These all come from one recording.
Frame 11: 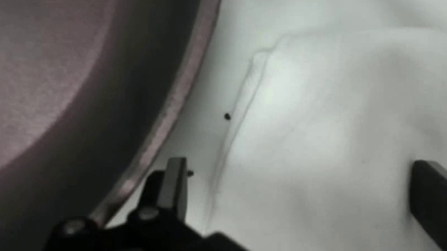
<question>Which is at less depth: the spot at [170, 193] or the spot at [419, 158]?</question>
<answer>The spot at [170, 193] is the nearer one.</answer>
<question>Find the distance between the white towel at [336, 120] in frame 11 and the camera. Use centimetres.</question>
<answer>About 17.8 centimetres from the camera.</answer>
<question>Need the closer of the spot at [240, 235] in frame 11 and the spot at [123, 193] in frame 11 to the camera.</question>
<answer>Looks like the spot at [123, 193] in frame 11.</answer>
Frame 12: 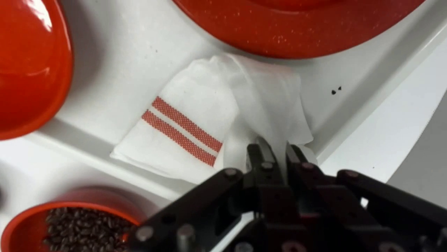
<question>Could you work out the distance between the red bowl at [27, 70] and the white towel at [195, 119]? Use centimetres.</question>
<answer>Close to 15.1 centimetres.</answer>
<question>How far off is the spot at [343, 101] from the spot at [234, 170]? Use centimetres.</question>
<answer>Close to 18.4 centimetres.</answer>
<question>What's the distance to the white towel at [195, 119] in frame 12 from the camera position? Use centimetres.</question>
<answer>I'd say 23.7 centimetres.</answer>
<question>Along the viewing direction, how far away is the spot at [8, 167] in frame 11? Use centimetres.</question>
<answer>The depth is 17.7 centimetres.</answer>
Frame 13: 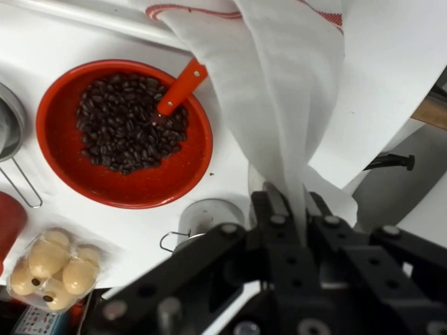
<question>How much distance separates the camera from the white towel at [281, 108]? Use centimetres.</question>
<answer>Maybe 15.3 centimetres.</answer>
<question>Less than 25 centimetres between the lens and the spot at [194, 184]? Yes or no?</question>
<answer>No.</answer>
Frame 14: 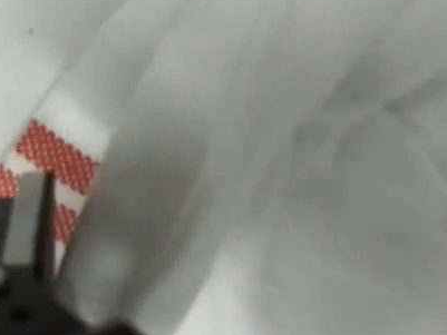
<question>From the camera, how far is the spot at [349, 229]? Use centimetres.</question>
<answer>I'd say 21.1 centimetres.</answer>
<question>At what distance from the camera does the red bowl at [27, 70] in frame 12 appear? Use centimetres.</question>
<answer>Roughly 22.3 centimetres.</answer>
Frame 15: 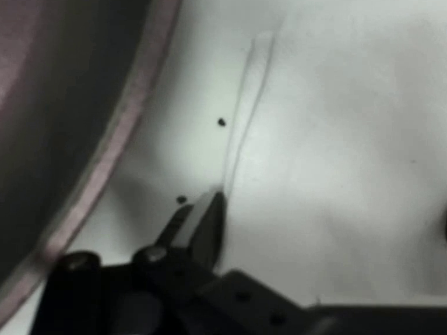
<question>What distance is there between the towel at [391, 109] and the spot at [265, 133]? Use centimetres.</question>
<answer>Somewhere around 4.6 centimetres.</answer>
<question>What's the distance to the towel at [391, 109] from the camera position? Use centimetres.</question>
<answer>15.0 centimetres from the camera.</answer>
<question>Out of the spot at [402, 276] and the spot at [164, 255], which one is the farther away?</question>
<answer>The farther one is the spot at [402, 276].</answer>
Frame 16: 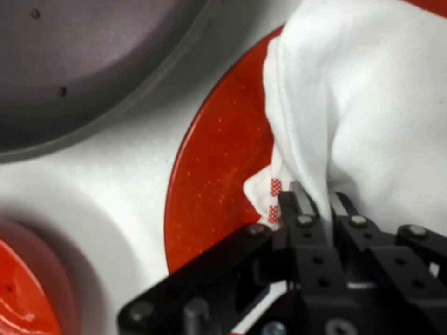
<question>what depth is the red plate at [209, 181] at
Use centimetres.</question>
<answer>18.9 centimetres from the camera.</answer>
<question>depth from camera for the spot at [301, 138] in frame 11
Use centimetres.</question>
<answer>I'd say 18.2 centimetres.</answer>
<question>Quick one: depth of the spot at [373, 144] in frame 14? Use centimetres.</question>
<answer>Looks like 20.1 centimetres.</answer>
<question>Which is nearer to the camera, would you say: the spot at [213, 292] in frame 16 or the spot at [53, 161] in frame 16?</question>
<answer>the spot at [213, 292] in frame 16</answer>
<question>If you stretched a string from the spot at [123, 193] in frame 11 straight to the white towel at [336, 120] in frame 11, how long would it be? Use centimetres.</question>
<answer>It's about 9.8 centimetres.</answer>
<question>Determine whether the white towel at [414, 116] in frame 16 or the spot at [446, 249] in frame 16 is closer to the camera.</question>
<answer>I'd say the spot at [446, 249] in frame 16.</answer>
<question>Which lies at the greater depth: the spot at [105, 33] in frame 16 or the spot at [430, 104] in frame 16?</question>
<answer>The farther one is the spot at [105, 33] in frame 16.</answer>
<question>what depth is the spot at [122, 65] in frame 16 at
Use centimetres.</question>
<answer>About 20.8 centimetres from the camera.</answer>
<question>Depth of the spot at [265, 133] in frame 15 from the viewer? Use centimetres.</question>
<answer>Depth: 15.3 centimetres.</answer>
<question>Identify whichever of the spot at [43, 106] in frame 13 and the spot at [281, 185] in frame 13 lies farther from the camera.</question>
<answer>The spot at [43, 106] in frame 13, by depth.</answer>
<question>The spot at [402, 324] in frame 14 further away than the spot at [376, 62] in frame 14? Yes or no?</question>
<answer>Yes.</answer>
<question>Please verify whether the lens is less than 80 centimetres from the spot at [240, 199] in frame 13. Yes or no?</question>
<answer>Yes.</answer>
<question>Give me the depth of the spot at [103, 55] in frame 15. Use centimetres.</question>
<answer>Depth: 13.6 centimetres.</answer>
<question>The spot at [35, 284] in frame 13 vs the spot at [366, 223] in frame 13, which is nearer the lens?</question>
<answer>Pretty sure it's the spot at [35, 284] in frame 13.</answer>
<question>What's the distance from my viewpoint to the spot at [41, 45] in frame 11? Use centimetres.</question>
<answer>That's 17.7 centimetres.</answer>
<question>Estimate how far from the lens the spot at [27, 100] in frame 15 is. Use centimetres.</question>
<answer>14.5 centimetres or so.</answer>
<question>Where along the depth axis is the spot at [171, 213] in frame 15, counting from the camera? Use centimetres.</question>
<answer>The spot at [171, 213] in frame 15 sits about 15.8 centimetres away.</answer>
